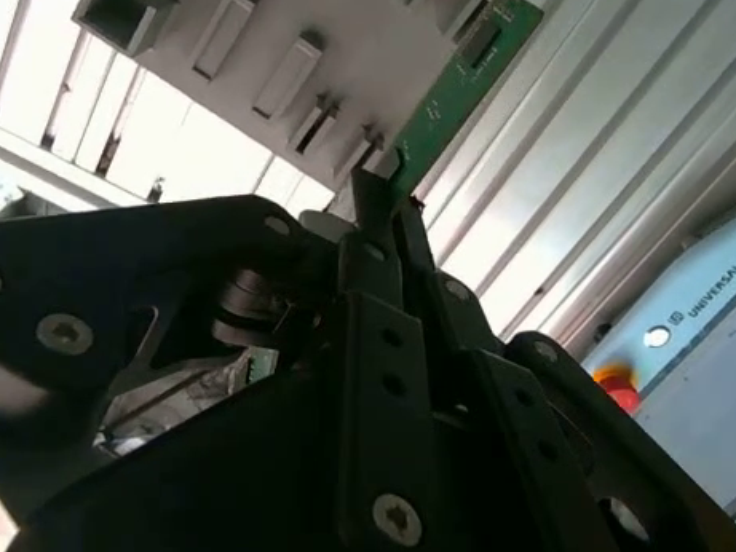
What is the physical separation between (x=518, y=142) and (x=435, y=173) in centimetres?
5.7

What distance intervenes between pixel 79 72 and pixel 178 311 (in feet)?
1.167

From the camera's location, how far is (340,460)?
2.79 inches

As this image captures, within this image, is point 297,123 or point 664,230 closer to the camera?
point 297,123

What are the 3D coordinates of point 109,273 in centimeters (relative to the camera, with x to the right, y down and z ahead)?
(-3.6, 0.0, 8.5)

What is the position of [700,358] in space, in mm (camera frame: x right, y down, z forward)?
(234, 58, 458)

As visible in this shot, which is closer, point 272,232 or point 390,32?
point 272,232

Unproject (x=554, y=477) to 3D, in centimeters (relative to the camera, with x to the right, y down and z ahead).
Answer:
(2.4, 2.6, 8.4)

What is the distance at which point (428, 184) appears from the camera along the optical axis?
1.411 ft

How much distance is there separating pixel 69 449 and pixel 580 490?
6.4 centimetres

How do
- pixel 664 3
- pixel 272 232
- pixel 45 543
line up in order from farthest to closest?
pixel 664 3, pixel 272 232, pixel 45 543

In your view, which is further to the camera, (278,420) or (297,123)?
(297,123)

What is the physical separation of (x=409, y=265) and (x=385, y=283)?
0.023 metres

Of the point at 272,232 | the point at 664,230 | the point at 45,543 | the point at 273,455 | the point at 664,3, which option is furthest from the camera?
the point at 664,230

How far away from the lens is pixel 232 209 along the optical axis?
0.369 ft

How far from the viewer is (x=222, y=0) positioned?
1.154 ft

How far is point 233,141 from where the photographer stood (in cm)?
41.3

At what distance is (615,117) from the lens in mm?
405

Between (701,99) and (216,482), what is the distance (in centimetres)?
42.1

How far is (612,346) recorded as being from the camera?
1.474ft

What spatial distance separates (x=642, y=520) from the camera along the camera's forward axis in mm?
102

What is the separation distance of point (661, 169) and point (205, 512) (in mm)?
426

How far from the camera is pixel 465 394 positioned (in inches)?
4.10
